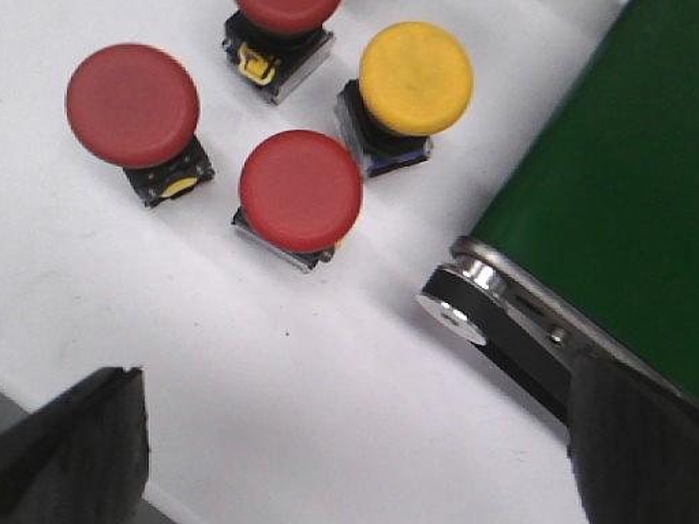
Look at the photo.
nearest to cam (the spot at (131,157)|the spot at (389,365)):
The spot at (131,157)
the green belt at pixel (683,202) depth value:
23.0 cm
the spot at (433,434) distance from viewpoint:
27.9 cm
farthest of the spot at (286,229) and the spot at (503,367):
The spot at (503,367)
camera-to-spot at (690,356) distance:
22.5 cm
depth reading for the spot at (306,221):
20.6 cm
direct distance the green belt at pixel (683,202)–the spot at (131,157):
18.2 cm
